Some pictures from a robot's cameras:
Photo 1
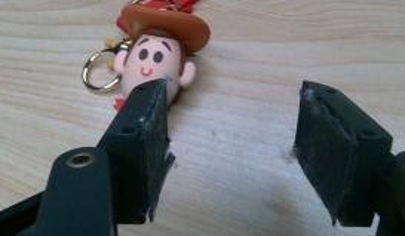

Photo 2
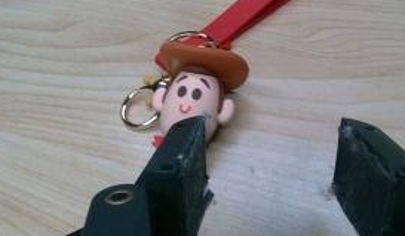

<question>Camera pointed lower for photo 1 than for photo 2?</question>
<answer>Yes.</answer>
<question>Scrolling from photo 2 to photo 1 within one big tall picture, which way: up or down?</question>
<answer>Down.</answer>
